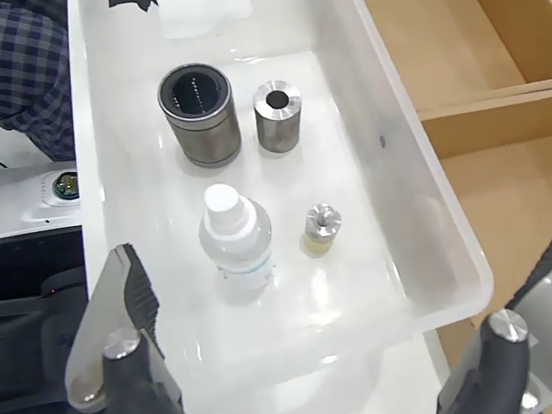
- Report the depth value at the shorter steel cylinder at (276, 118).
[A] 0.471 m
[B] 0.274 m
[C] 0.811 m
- B
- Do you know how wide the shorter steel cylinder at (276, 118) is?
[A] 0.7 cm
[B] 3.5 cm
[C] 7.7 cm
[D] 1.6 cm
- B
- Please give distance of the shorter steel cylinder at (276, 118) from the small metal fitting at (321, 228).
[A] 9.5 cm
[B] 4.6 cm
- A
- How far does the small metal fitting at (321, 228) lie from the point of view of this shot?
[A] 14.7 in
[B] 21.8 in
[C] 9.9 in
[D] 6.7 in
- C
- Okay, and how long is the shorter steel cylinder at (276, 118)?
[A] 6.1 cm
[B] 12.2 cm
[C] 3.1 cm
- A
